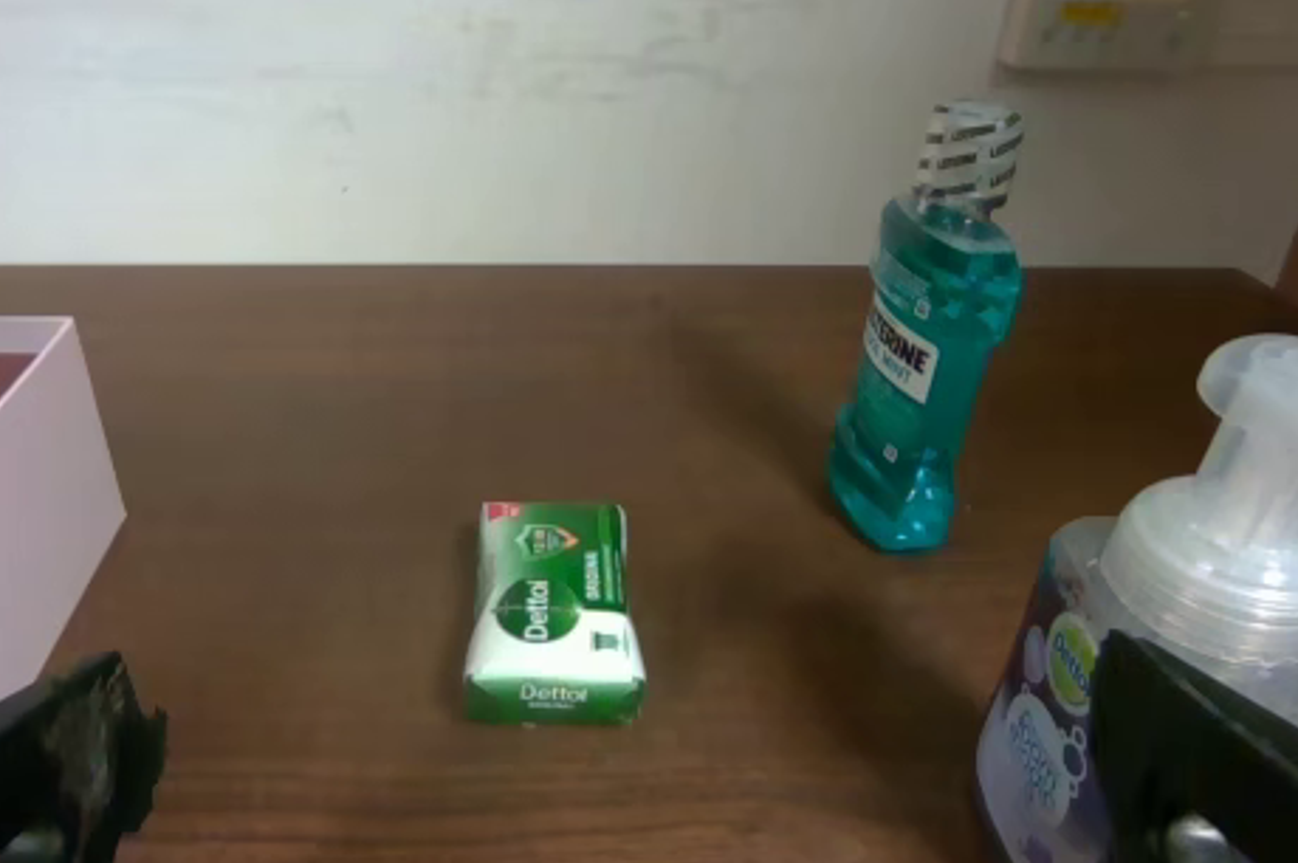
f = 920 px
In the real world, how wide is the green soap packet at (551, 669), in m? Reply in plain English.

The green soap packet at (551, 669) has a width of 0.050m.

